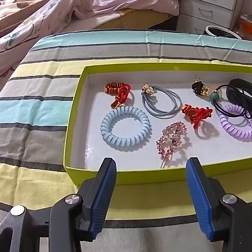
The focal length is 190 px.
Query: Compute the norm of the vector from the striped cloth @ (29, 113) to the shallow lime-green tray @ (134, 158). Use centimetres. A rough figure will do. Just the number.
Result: 15
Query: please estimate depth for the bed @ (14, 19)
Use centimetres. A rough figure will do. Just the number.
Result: 60
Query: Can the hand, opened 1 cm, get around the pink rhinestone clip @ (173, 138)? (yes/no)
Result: No
